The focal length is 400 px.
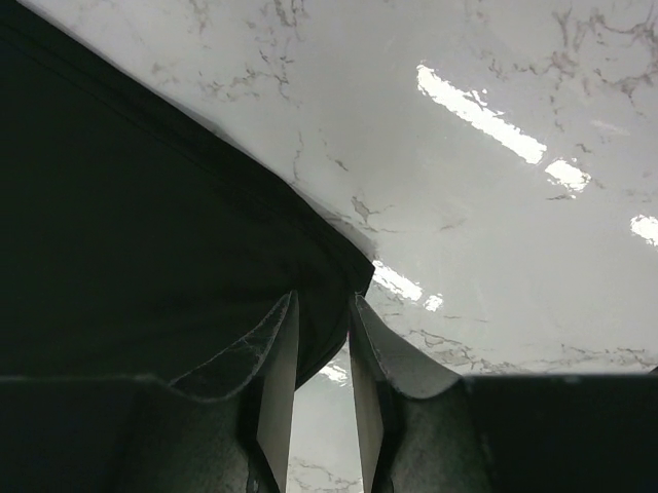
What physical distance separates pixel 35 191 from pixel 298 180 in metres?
0.13

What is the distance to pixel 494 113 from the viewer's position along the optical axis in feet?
0.51

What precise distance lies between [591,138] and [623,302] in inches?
3.29

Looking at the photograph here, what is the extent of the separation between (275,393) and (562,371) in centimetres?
18.4

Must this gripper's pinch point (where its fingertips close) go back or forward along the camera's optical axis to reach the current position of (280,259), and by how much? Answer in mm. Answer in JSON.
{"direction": "forward", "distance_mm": 43}

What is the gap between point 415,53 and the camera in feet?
0.49

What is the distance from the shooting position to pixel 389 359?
86 mm

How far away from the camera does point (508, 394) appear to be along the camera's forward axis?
1.32 inches

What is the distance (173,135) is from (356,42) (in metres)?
0.08

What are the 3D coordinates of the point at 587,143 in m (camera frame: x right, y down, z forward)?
(0.103, -0.041, 0.157)

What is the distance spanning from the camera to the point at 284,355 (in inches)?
4.20

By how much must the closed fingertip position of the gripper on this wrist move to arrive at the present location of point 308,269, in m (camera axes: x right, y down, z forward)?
(-0.007, -0.010, 0.044)

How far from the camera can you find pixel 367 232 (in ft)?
0.61

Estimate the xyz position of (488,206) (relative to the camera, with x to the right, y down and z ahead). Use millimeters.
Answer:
(70, -17, 173)

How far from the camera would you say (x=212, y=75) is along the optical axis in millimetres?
161

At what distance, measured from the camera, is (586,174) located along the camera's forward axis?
0.16m

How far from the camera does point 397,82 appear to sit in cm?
15.5

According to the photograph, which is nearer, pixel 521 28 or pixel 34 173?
pixel 521 28

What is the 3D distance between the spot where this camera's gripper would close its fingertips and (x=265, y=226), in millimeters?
54

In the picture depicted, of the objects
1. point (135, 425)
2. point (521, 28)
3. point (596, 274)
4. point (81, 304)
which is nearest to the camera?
point (135, 425)

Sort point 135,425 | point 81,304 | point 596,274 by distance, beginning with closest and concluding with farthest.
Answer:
point 135,425
point 596,274
point 81,304

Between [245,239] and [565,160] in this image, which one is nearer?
[565,160]

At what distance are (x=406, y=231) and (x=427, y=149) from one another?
0.04 metres

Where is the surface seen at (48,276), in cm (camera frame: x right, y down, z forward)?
(-14.9, 1.6, 21.2)

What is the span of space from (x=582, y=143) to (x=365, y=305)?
110mm

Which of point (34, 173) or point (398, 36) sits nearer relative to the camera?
point (398, 36)

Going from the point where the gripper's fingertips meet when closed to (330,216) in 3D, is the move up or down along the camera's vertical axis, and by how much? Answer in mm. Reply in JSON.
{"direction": "up", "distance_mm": 35}
